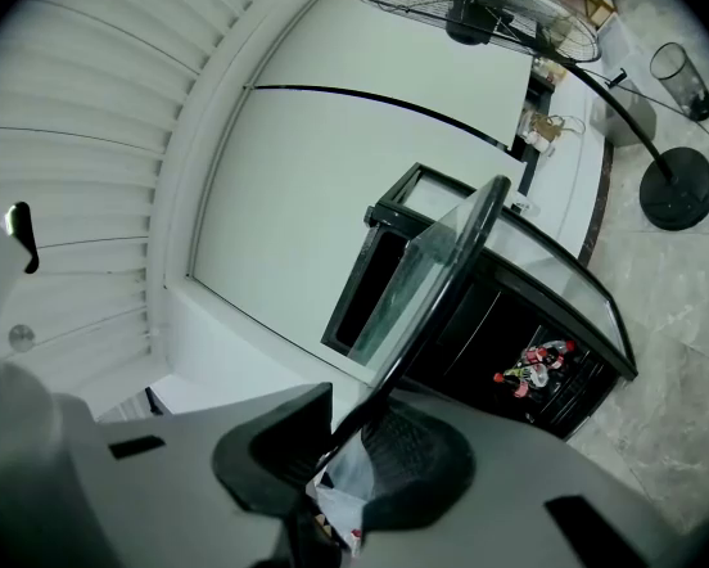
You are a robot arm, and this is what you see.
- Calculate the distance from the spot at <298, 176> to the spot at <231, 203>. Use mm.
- 614 millimeters
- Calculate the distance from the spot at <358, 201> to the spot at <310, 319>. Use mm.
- 824 millimeters
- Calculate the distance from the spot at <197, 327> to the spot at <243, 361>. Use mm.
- 560 millimeters
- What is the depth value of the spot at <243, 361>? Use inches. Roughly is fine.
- 49 inches
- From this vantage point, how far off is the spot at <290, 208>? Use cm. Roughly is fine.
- 118 centimeters
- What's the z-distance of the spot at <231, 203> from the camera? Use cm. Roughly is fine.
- 129 centimeters
